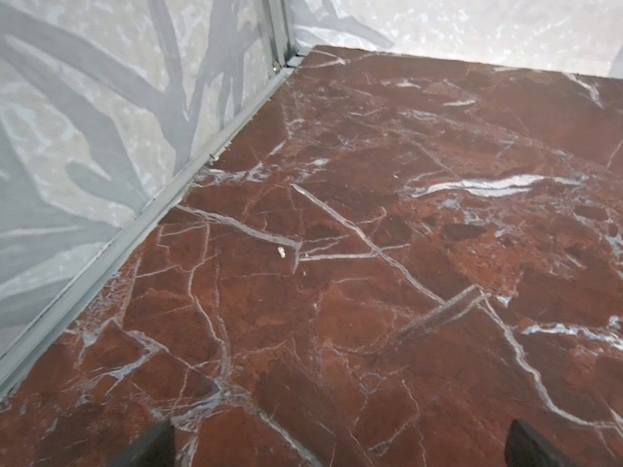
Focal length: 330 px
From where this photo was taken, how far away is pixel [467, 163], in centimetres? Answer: 25.9
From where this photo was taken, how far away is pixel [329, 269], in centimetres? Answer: 21.1
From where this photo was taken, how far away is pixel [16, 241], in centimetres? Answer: 25.7
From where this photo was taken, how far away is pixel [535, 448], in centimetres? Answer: 7.3
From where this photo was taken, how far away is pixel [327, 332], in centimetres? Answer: 18.4
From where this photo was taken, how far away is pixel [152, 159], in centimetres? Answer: 34.3
